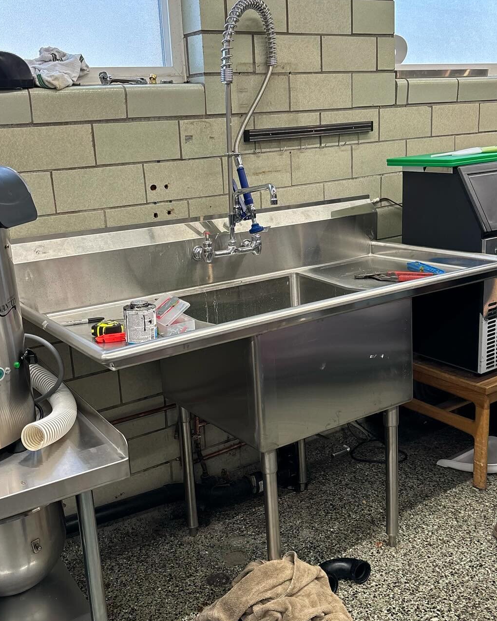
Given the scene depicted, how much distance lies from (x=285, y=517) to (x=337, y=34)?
181 centimetres

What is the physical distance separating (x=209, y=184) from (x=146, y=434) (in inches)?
36.1

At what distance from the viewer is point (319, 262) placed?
98.3 inches

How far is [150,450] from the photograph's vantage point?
7.82 feet

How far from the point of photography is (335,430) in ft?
9.57

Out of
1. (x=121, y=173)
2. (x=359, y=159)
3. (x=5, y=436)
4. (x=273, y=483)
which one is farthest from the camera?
(x=359, y=159)

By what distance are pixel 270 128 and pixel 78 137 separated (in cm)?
71

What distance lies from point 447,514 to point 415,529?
0.49ft

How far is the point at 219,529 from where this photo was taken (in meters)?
2.27

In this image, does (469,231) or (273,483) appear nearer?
(273,483)

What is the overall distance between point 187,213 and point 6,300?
1.01 m

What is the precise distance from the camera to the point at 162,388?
2269 mm

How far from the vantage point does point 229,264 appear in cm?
225

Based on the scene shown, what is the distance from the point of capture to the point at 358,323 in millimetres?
1851

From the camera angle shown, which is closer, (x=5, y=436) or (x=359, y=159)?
(x=5, y=436)

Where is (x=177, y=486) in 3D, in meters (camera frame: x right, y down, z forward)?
(-0.26, 0.63, 2.38)

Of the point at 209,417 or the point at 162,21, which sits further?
the point at 162,21

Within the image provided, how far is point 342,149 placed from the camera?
8.51ft

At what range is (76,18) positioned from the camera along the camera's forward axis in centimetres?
214

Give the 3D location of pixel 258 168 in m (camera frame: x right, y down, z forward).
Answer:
(0.03, -0.52, 2.38)

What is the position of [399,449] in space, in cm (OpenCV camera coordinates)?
(63, 58, 274)

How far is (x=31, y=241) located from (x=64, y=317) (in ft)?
0.89

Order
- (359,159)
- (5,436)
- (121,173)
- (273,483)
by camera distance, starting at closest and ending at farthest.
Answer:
(5,436) → (273,483) → (121,173) → (359,159)
